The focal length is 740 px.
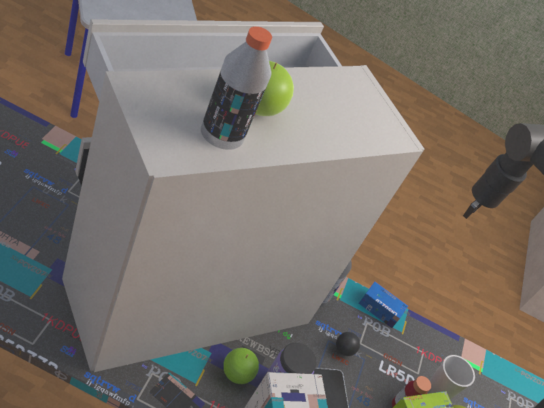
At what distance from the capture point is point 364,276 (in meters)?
2.878

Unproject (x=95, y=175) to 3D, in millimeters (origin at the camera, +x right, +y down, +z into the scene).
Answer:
(-268, -43, 1122)

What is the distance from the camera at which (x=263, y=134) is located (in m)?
1.047

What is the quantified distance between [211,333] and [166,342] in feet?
0.290

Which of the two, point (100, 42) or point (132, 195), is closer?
point (132, 195)

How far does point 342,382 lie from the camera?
4.652 ft

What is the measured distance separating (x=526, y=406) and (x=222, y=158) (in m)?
0.941

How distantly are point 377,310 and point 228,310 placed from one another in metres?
0.391

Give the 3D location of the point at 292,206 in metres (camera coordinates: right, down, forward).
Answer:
(0.031, 0.004, 1.114)

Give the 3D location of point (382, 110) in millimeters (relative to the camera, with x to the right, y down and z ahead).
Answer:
(176, -149, 1179)

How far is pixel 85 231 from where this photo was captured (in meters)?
1.205

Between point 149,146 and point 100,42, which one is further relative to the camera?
point 100,42

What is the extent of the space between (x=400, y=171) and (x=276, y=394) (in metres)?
0.402

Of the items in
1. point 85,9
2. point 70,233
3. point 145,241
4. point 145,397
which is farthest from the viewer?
point 85,9

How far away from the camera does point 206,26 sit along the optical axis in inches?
47.33

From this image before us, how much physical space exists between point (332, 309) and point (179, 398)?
0.396m

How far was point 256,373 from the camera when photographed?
133.6cm

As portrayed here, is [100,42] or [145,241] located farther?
[100,42]

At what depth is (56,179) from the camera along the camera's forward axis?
1527 mm

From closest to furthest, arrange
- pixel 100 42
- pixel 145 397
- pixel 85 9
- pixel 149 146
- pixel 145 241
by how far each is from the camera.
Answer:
1. pixel 149 146
2. pixel 145 241
3. pixel 100 42
4. pixel 145 397
5. pixel 85 9

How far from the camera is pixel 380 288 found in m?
1.565

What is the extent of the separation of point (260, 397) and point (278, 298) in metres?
0.203

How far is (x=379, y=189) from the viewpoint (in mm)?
1182
